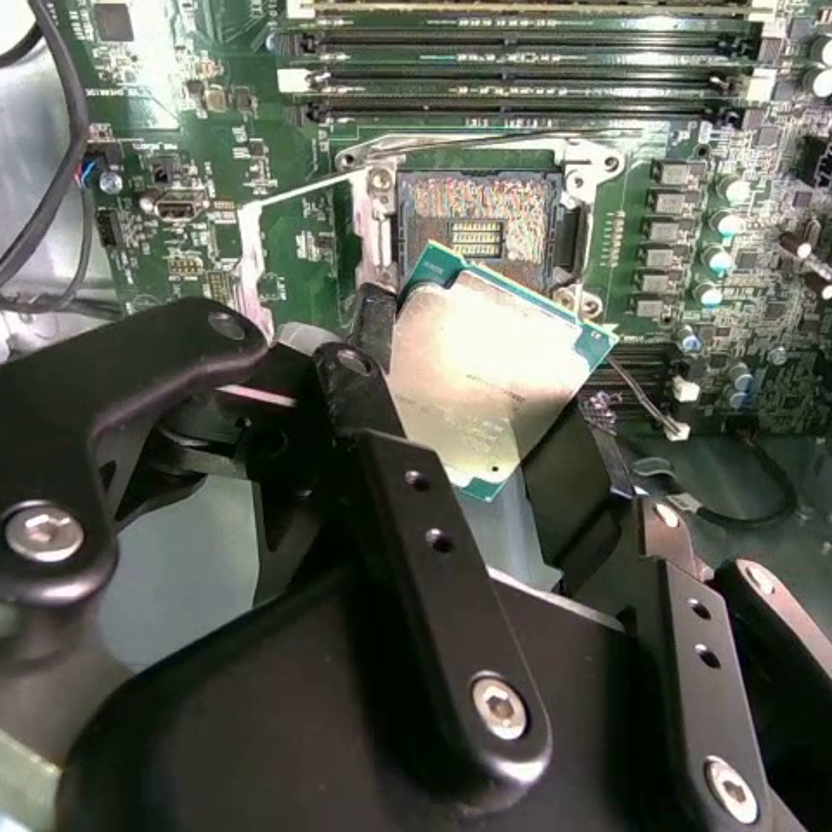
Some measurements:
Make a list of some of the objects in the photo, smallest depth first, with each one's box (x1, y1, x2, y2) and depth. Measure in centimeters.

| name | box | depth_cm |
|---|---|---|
| black cable | [695, 435, 799, 530] | 27.0 |
| black cable | [66, 298, 123, 322] | 29.3 |

